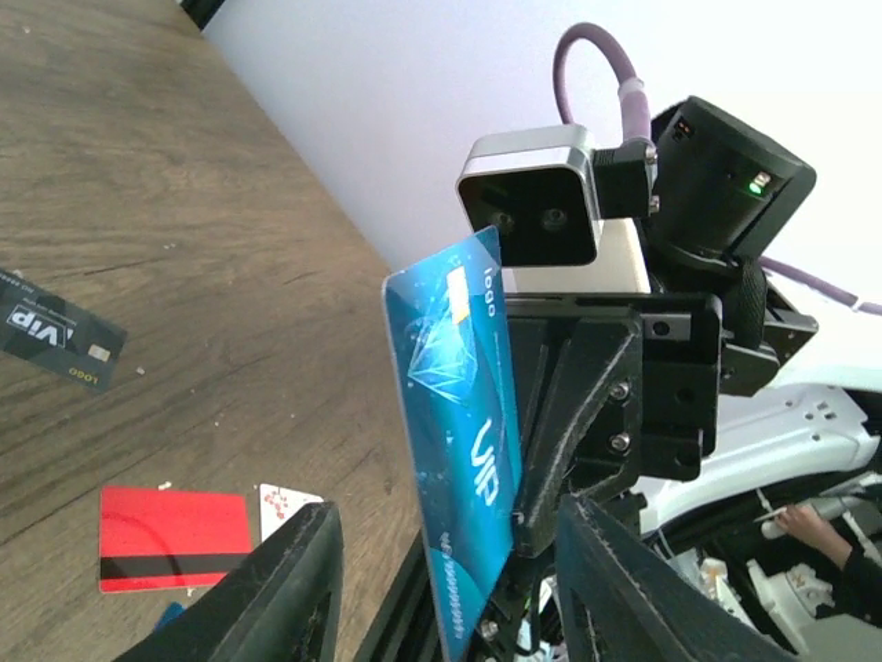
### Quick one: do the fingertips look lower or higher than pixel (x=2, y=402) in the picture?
Lower.

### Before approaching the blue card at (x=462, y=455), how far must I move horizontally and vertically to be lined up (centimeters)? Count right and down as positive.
(+0.3, +0.0)

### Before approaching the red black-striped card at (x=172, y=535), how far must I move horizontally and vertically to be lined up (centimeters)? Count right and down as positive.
(-15.0, +15.1)

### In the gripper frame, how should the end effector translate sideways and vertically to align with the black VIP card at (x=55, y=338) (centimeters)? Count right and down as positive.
(-22.6, +5.9)

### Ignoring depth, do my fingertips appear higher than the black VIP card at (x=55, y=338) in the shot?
No.

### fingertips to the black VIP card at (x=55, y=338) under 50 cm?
Yes.

